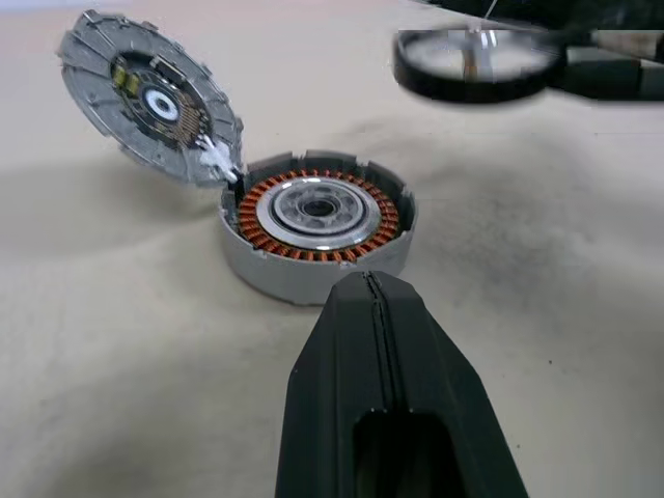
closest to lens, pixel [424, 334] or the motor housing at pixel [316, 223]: pixel [424, 334]
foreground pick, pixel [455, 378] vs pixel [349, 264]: pixel [455, 378]
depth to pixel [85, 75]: 153 millimeters
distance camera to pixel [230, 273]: 187 millimeters
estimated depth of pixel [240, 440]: 130 millimeters
